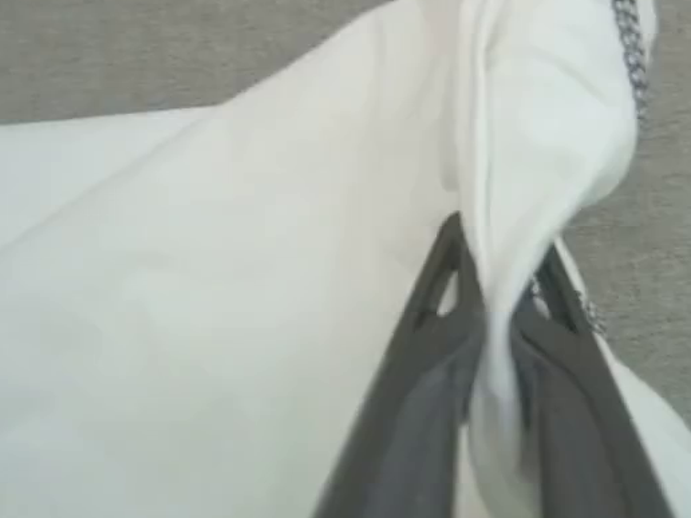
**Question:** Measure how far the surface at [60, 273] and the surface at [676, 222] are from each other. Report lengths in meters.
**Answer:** 0.150

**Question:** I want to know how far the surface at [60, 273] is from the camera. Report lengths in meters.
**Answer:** 0.180

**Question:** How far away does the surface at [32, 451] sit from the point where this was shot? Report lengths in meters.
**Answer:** 0.180

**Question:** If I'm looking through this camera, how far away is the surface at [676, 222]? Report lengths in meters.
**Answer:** 0.138

